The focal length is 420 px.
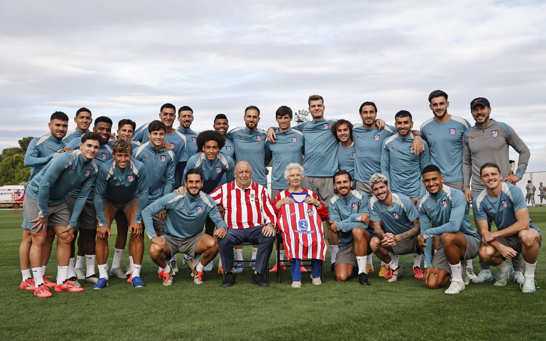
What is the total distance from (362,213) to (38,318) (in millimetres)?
3822

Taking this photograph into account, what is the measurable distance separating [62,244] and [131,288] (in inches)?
38.7

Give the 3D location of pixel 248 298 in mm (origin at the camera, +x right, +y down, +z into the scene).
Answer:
(-270, 1390, 4602)

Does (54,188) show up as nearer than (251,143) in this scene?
Yes

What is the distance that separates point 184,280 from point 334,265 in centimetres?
216

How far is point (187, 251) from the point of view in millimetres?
5570

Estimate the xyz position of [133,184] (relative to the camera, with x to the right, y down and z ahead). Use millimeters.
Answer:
(-1813, 181, 5480)

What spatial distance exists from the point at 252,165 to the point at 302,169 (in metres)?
1.19

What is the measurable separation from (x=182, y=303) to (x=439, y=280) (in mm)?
2848

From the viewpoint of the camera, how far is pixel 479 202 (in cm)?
481

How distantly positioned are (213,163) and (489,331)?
413cm

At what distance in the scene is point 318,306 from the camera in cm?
416

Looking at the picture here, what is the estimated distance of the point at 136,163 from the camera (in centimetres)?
546

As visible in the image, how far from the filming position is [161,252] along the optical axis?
5332 millimetres

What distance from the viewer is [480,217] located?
4820mm

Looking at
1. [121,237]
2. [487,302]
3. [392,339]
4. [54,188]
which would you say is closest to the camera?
[392,339]

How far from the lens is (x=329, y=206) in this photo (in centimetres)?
580

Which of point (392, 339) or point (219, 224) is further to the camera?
point (219, 224)

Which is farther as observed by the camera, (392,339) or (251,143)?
(251,143)

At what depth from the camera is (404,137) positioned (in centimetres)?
606

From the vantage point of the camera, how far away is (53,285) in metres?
5.07

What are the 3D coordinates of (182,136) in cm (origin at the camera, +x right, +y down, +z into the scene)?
(-144, -54, 673)

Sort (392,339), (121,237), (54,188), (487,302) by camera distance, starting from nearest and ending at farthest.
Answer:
(392,339)
(487,302)
(54,188)
(121,237)
